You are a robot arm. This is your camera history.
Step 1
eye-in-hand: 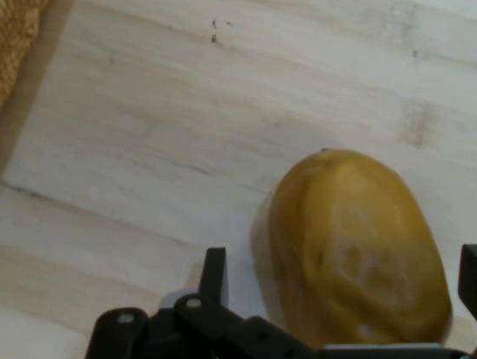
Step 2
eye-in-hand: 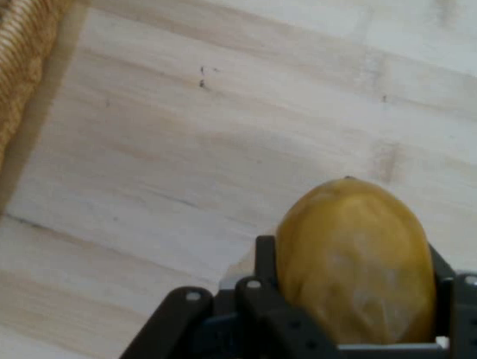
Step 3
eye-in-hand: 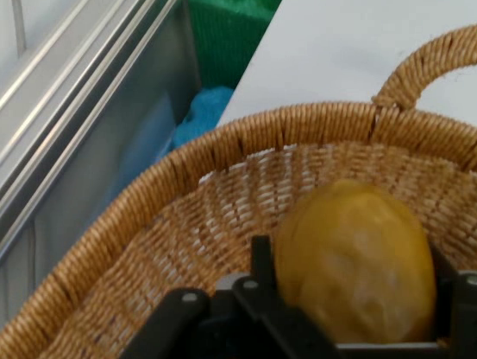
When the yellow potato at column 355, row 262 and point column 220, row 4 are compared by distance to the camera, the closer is the yellow potato at column 355, row 262.
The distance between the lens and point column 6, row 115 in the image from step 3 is 45.7 cm.
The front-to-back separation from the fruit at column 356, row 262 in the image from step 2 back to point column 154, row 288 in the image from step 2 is 9.6 cm.
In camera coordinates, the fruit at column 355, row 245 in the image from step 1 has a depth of 16.8 cm.
